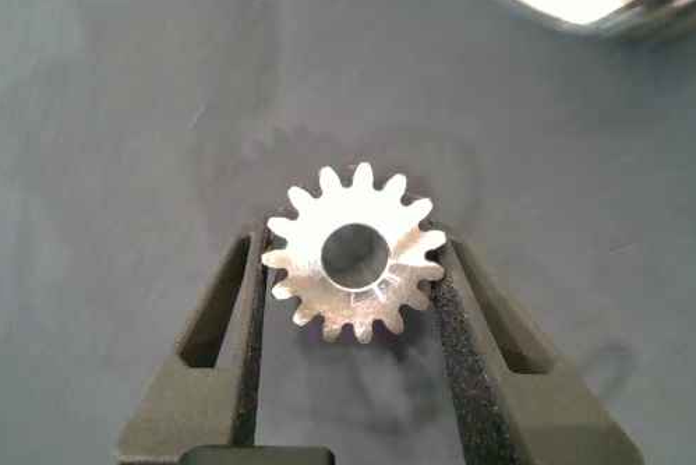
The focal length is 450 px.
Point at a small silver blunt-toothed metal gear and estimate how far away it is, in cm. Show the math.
Position in the image: (381, 233)
Opposite edges: (328, 168), (376, 320)
Span in the image = sqrt((376 - 328)**2 + (320 - 168)**2) = 159 px
Physical span ~ 3.7 cm
Distance = focal length * physical span / span in the image = 450 * 3.7 / 159 = 10.5 cm
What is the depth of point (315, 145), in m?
0.158
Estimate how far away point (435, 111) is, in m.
0.156
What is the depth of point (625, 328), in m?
0.164
